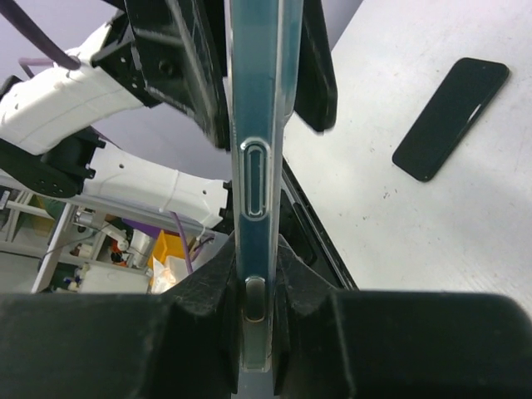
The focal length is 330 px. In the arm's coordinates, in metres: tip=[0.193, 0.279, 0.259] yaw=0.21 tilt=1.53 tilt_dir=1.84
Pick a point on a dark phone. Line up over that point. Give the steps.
Dark phone: at (474, 81)
Where the gripper would land: (525, 324)
Error right in the image ≈ 0.062 m (measured parallel to the ground, though from here the point appears left of the landing spot)
Error up in the image ≈ 0.248 m
Image right, in the arm's axes = (cos(yaw), sin(yaw)) = (cos(0.21), sin(0.21)) = (0.978, 0.208)
Image up, in the arm's axes = (-sin(yaw), cos(yaw)) = (-0.208, 0.978)
Move = error right × image right + error up × image up = 0.062 × (0.978, 0.208) + 0.248 × (-0.208, 0.978) = (0.009, 0.255) m
Goal = tip + move = (0.193, 0.279) + (0.009, 0.255) = (0.202, 0.534) m
Length of the move = √(0.009² + 0.255²) = 0.255 m
Lined up to begin with (within 0.02 m)? 0.255 ≥ 0.02, so no
